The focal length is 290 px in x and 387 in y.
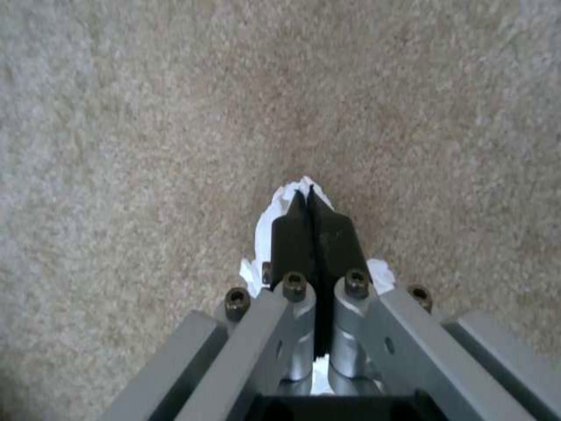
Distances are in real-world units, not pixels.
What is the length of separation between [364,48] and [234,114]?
64 millimetres

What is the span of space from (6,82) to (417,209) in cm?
22.8

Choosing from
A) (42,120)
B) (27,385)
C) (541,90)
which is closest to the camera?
(541,90)

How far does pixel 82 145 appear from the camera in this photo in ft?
0.519

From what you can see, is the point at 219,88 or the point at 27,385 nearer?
the point at 219,88

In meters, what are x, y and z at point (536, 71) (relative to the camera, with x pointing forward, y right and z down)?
(0.120, 0.107, -0.044)

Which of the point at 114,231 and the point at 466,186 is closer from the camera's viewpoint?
the point at 466,186

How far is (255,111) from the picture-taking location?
0.456ft

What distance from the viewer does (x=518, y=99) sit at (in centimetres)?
12.2

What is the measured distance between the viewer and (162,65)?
142 mm

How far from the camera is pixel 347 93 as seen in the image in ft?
0.432

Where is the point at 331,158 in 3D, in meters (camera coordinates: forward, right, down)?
(0.138, 0.024, -0.019)

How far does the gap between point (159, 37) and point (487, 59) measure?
0.151 metres

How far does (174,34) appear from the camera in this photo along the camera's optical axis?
139 mm

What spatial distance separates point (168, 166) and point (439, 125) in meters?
0.133

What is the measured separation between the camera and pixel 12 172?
0.560 feet

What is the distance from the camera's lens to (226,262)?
0.512 ft

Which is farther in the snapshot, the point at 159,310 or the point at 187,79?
the point at 159,310

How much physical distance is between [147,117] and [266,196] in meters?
0.070

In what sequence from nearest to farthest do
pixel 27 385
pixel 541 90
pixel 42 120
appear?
1. pixel 541 90
2. pixel 42 120
3. pixel 27 385

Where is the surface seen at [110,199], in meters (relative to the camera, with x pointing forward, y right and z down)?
(0.161, -0.097, -0.005)

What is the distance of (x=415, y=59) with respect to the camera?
0.409ft
